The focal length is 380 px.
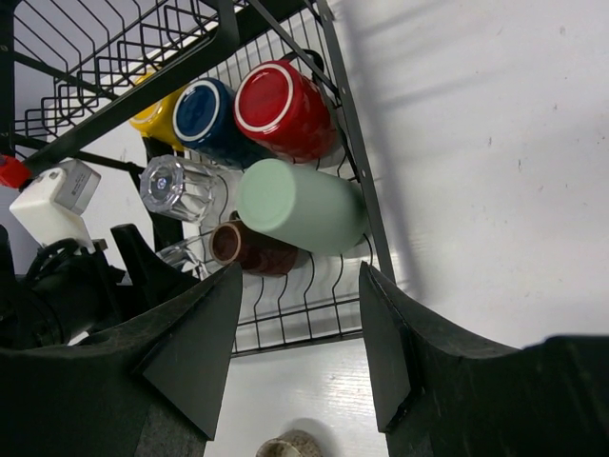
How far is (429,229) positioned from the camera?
389mm

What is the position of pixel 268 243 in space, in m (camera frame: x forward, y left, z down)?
(0.384, 0.044, 0.017)

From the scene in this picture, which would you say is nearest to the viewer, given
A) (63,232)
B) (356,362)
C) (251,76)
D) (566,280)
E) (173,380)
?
(173,380)

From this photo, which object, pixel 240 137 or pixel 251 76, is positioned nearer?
pixel 251 76

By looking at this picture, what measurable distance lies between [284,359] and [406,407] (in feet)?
1.320

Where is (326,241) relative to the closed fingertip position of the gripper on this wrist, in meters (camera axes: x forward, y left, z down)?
(0.205, -0.019, -0.004)

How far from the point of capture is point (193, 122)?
0.407 meters

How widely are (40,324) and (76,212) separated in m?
0.088

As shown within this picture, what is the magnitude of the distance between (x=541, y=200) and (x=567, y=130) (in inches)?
2.67

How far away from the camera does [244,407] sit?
1.547 feet

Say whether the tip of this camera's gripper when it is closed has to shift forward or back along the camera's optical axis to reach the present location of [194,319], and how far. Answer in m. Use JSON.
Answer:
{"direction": "back", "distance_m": 0.057}

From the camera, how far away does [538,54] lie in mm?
360

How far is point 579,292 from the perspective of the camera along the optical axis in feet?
1.061

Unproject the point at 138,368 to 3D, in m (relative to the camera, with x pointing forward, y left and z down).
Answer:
(0.064, 0.030, 0.024)

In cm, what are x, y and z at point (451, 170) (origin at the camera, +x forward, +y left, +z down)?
(38.6, -14.4, -5.7)

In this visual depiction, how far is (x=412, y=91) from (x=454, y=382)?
0.415 metres

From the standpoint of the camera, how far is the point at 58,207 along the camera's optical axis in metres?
0.288

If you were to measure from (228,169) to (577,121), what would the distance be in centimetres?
38.1

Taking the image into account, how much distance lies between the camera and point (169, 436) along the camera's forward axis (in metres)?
0.079

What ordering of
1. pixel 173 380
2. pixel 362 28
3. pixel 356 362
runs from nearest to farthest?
pixel 173 380, pixel 356 362, pixel 362 28

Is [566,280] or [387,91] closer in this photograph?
[566,280]

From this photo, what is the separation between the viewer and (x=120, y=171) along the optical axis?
64.3 cm

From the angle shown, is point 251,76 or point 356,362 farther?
point 356,362

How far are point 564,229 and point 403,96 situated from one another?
21.2cm

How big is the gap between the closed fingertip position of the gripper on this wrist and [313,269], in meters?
0.285

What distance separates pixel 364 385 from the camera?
0.403 metres

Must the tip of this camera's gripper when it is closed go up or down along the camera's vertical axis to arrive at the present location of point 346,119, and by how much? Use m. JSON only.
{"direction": "up", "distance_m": 0.125}
